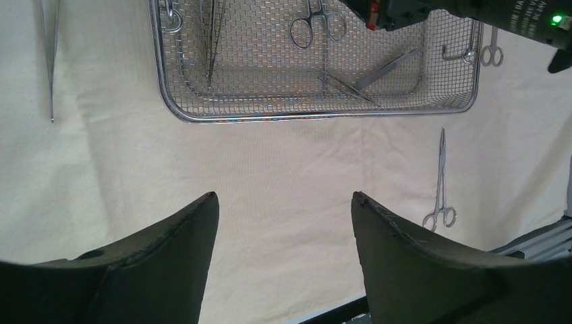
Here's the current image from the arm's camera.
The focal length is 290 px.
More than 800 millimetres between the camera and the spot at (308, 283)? No.
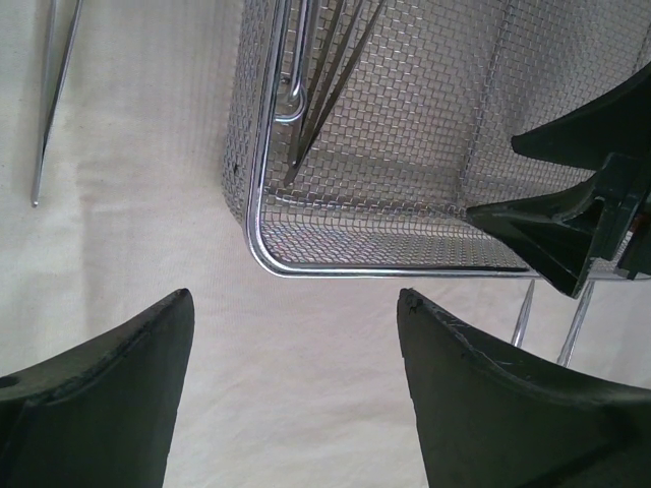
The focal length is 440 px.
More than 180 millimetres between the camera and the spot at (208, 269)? Yes.
